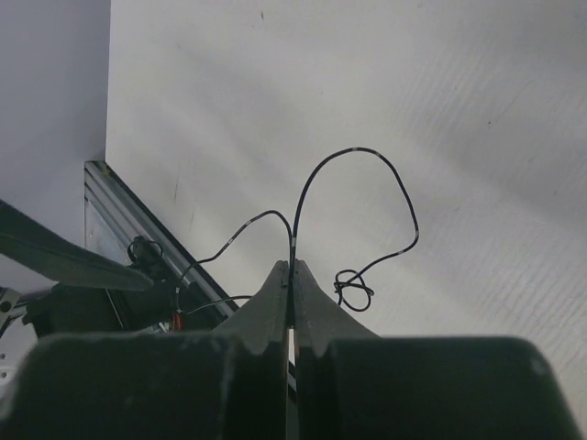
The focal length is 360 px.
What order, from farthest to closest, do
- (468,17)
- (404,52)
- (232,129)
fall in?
(232,129)
(404,52)
(468,17)

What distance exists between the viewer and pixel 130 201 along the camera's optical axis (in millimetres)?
538

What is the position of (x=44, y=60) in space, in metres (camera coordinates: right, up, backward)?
(-0.356, 0.235, -0.504)

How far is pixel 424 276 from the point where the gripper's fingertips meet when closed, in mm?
123

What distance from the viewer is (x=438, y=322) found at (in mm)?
234

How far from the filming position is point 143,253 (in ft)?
1.625

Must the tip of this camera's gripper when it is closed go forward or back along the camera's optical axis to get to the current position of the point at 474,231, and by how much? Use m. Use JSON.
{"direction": "forward", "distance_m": 0.059}

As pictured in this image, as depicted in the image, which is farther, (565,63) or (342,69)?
(342,69)

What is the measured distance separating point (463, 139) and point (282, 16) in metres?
0.170

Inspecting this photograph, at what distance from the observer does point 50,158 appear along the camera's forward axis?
1.911ft

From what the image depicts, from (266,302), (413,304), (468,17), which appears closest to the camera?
(266,302)

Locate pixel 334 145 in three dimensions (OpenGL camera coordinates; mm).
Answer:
(29, 59, -263)

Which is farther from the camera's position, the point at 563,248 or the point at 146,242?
the point at 146,242

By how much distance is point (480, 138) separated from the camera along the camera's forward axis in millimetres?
197

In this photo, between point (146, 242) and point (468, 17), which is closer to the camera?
point (468, 17)

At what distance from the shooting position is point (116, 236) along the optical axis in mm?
582

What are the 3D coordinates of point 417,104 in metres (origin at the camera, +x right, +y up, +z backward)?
(0.075, 0.073, -0.217)

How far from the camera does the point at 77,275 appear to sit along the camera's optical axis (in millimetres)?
181

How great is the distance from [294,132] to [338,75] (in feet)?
0.186

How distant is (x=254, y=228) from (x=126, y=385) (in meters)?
0.313

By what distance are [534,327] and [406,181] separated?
0.110 metres

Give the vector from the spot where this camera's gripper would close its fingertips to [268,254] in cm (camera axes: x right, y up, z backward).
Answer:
(-2.3, -1.0, -18.7)

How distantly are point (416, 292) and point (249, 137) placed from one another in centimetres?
19.4

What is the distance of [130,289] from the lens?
0.613 feet

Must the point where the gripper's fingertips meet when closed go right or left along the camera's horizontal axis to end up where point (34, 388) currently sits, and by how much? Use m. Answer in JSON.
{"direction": "left", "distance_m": 0.021}

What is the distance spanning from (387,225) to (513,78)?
110mm

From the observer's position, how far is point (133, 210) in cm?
53.0
